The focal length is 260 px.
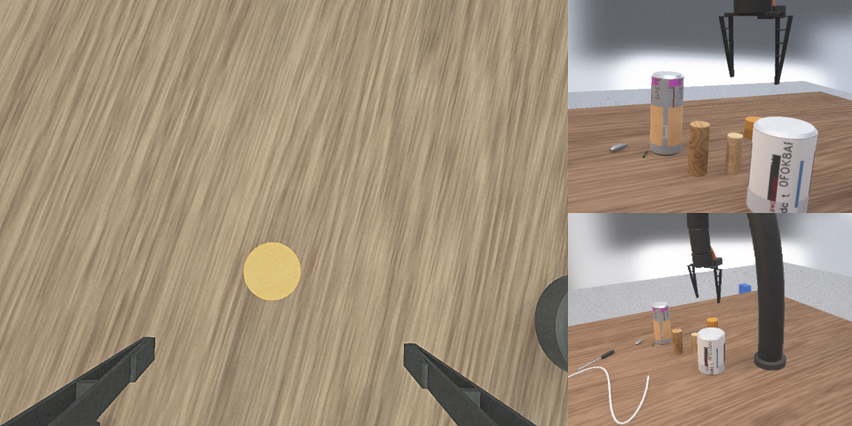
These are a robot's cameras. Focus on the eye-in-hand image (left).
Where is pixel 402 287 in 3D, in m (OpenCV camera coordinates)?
(0.105, 0.065, 0.228)

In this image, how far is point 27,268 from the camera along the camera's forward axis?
20.9cm

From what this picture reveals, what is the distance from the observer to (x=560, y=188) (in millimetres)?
246

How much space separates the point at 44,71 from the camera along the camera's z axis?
0.23m

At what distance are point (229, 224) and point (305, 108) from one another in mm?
126

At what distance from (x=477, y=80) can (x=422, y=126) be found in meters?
0.08

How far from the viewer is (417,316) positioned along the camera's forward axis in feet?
0.74

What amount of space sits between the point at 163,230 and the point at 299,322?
139mm

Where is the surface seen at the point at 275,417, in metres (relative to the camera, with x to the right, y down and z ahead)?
(-0.007, 0.168, 0.211)

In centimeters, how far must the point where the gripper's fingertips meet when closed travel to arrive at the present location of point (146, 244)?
16.2

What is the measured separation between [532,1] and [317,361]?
41.1cm

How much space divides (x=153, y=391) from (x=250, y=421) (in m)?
0.08

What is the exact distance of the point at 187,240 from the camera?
0.22m

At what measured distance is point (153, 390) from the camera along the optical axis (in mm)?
207

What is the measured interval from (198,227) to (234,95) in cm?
12.3

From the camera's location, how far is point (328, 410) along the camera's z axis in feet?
0.70

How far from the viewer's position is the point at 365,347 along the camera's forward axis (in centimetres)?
22.1

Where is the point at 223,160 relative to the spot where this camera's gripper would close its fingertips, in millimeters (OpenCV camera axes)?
(-52, -102, 122)

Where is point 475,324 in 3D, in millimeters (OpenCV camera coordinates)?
(170, 99, 229)

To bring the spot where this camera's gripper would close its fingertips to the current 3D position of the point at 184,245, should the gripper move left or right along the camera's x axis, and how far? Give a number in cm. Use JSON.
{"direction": "left", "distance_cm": 8.3}

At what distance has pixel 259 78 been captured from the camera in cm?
23.7
